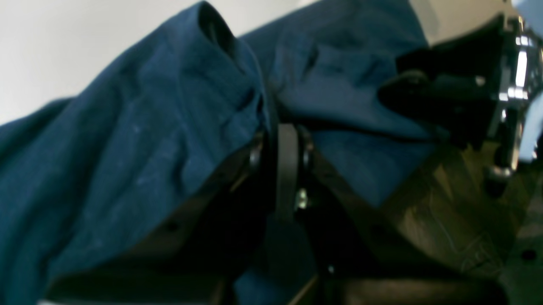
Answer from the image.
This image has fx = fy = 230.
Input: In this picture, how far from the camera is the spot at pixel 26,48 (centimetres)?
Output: Estimated at 14.4 centimetres.
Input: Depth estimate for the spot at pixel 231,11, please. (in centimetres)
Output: Close to 19.9 centimetres.
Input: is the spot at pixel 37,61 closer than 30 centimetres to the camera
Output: yep
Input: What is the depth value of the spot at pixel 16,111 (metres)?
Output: 0.134 metres or so.
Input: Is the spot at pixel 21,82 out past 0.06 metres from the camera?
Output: yep
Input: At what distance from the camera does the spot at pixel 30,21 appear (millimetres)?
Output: It's about 149 millimetres away.
